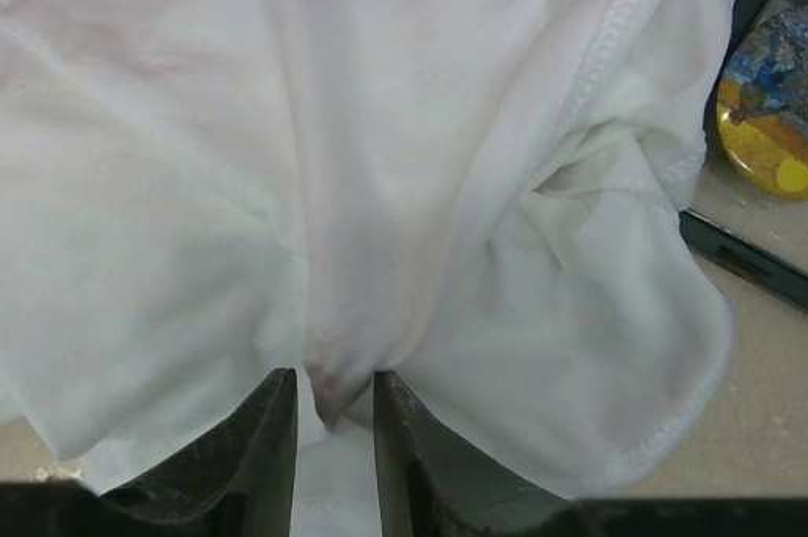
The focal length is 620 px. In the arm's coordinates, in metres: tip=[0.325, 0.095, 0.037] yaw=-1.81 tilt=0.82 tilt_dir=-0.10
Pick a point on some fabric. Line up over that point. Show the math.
Fabric: pixel (146, 165)
Spot straight below the gripper: (336, 380)
Offset right in the image ~ -0.044 m
Offset up in the image ~ 0.052 m
Image right, in the arm's axes = (cos(yaw), sin(yaw)) = (cos(-1.81), sin(-1.81)) = (-0.237, -0.972)
Image up, in the arm's axes = (-sin(yaw), cos(yaw)) = (0.972, -0.237)
Move = offset right * image right + offset up * image up = -0.044 * (-0.237, -0.972) + 0.052 * (0.972, -0.237) = (0.061, 0.030) m
New position = tip + move = (0.325, 0.095) + (0.061, 0.030) = (0.386, 0.125) m
Length of the move = sqrt(0.061**2 + 0.030**2) = 0.068 m
Lined up before the move (within 0.02 m)? 0.068 >= 0.02, so no
